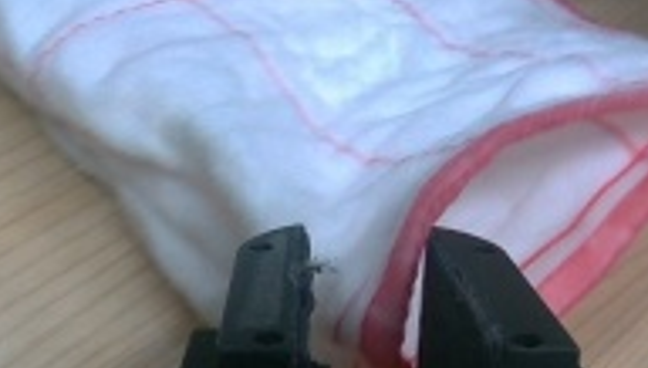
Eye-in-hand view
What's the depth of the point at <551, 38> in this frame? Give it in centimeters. 17.2 cm
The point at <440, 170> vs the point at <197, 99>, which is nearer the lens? The point at <440, 170>
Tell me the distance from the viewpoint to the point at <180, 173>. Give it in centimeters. 13.4 cm
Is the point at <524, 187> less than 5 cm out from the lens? No
